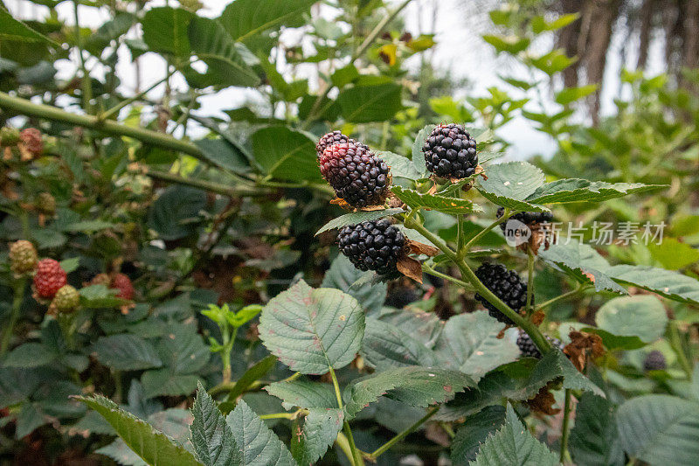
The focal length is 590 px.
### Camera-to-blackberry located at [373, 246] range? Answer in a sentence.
Seen from the camera, the blackberry located at [373, 246] lies at a depth of 186 millimeters.

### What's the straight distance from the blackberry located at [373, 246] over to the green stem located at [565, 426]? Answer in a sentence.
The Euclidean distance from the blackberry located at [373, 246] to the green stem located at [565, 426] measures 119 millimeters.

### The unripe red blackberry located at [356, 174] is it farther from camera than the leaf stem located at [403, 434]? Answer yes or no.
no

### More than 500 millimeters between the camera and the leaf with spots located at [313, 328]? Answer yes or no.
no

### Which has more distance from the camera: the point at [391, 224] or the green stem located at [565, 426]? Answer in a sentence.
Between the green stem located at [565, 426] and the point at [391, 224], the one lying at greater depth is the green stem located at [565, 426].

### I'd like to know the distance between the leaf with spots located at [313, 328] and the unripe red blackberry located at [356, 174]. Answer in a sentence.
The distance of the leaf with spots located at [313, 328] from the unripe red blackberry located at [356, 174] is about 70 millimeters.

